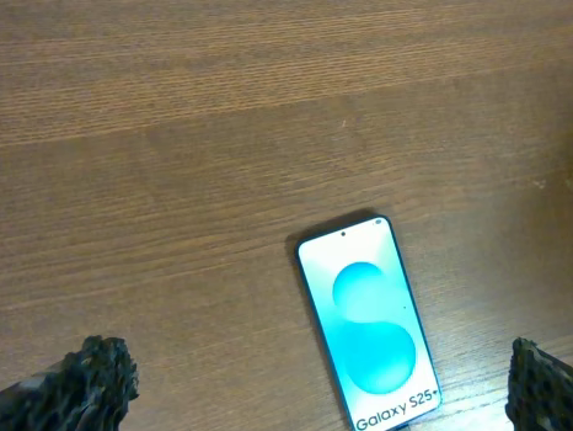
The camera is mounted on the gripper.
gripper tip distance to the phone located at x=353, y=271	200 millimeters
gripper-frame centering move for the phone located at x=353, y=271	right: 19 millimeters, then down: 89 millimeters
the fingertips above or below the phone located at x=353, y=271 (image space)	below
